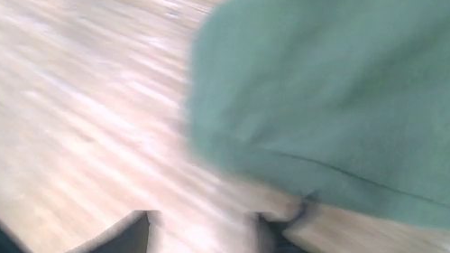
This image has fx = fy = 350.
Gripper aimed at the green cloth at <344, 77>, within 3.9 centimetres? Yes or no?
No.
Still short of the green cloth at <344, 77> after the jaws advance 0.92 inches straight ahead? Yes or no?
Yes.
